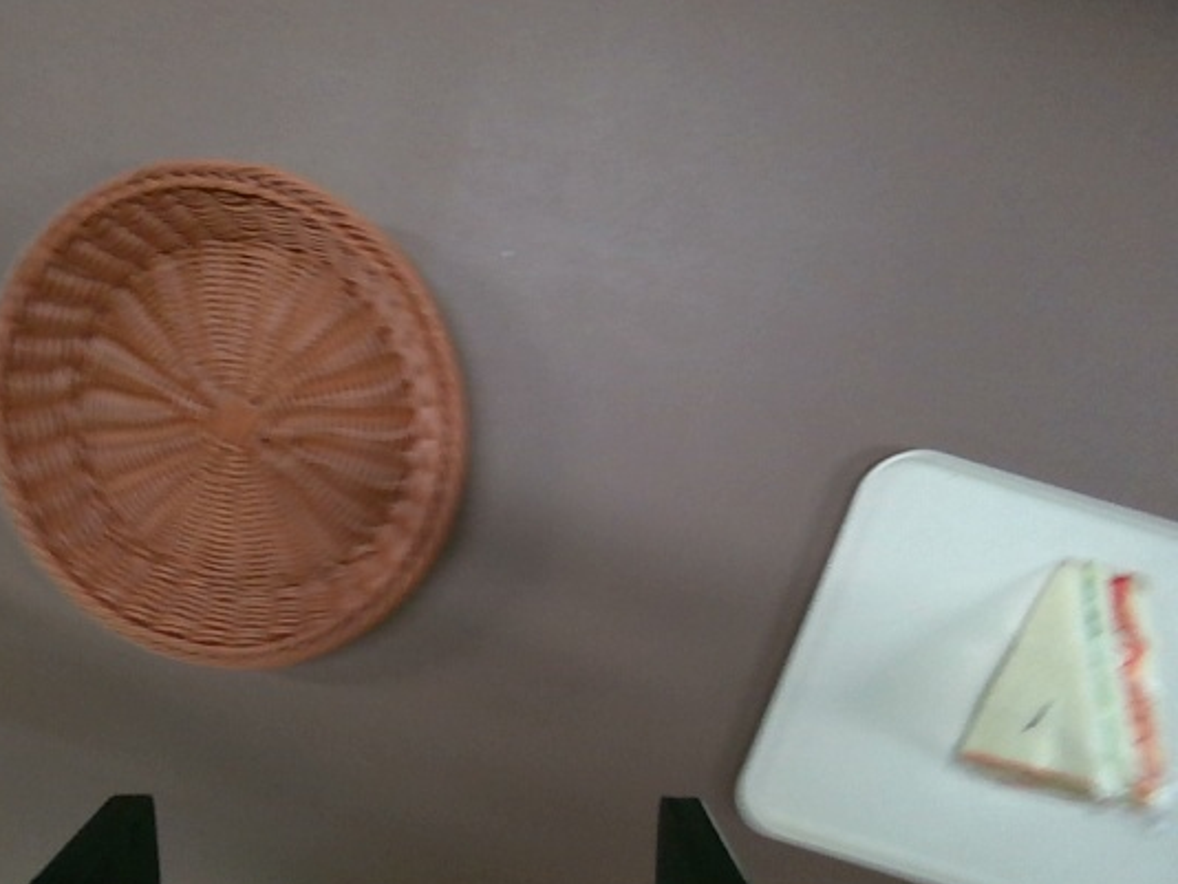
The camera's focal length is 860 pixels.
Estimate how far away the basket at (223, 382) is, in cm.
49.7
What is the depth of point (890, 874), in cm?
56.9
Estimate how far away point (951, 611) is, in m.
0.526
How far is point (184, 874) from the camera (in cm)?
62.8
